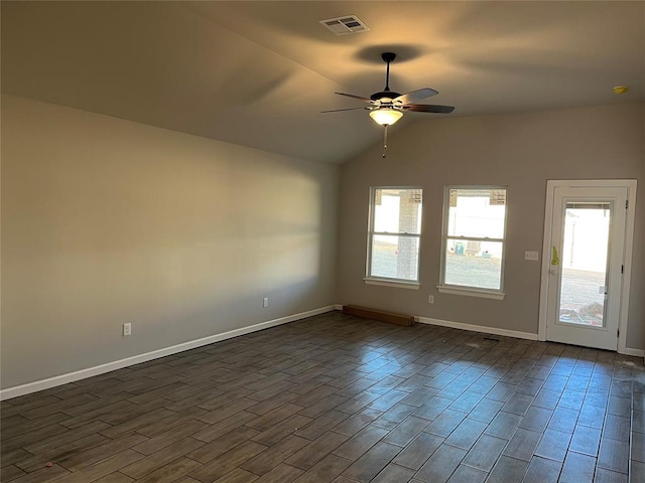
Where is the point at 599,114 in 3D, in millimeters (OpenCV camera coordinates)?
(3371, -1553, 5453)

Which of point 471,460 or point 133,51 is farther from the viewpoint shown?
point 133,51

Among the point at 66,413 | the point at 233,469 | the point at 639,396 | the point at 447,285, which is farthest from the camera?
the point at 447,285

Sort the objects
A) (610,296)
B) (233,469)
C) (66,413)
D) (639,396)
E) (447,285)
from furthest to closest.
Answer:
(447,285), (610,296), (639,396), (66,413), (233,469)

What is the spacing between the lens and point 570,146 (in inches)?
222

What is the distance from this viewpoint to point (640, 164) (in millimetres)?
5281

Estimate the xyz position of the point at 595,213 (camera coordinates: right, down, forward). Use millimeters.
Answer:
(3379, -344, 5547)

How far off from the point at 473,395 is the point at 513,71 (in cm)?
305

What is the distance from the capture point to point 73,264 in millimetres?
3912

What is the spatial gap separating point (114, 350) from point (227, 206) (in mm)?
2033

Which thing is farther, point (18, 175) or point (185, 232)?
point (185, 232)

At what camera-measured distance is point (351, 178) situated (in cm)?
735

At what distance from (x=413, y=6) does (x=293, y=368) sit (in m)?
3.40

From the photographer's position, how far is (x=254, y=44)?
3.77 meters

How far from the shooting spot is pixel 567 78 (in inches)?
175

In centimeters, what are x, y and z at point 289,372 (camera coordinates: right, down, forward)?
(-33, 131, 445)

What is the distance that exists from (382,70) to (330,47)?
2.49ft

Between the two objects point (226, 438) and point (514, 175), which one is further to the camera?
point (514, 175)

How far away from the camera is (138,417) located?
336cm

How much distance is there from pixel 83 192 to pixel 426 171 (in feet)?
15.0

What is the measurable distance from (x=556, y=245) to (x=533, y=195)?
2.31ft

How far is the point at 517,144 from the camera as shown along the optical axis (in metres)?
5.96

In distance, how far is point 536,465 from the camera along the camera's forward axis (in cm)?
286
